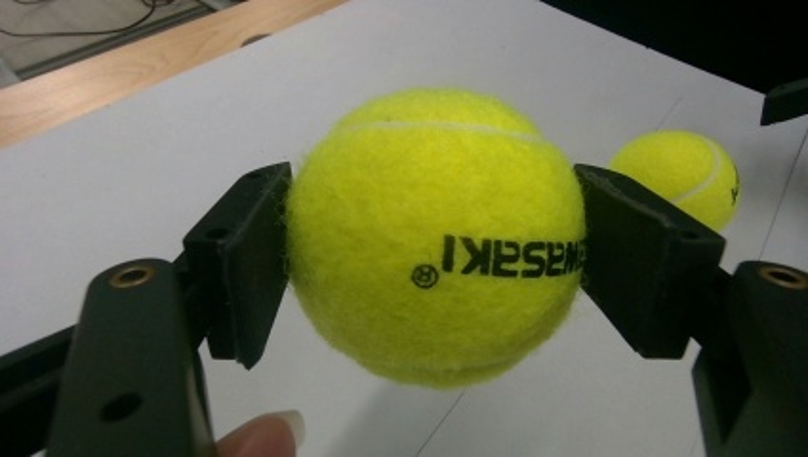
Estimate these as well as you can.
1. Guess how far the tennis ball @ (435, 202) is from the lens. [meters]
Roughly 0.080 m
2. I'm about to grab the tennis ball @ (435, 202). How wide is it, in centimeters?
Roughly 6.7 cm
